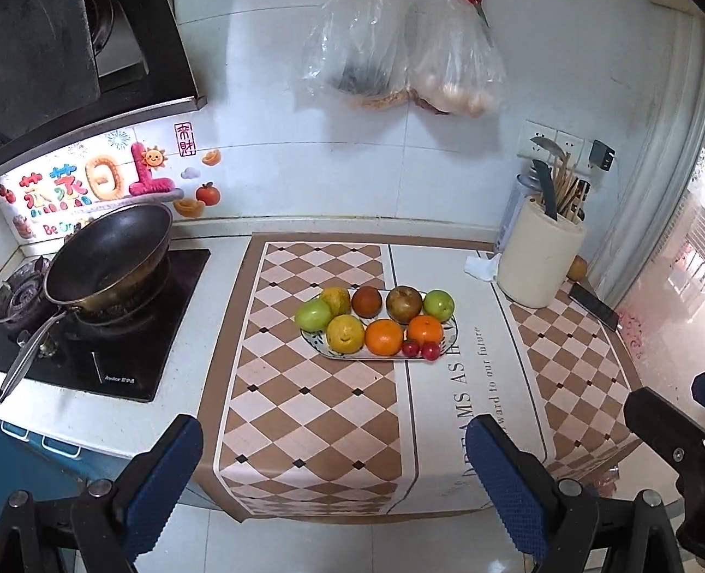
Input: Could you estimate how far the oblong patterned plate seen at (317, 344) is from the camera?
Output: 53.9 cm
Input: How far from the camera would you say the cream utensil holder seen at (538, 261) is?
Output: 59.0 cm
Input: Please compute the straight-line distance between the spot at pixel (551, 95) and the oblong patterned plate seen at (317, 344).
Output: 72.0 cm
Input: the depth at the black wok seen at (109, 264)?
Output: 60.2 cm
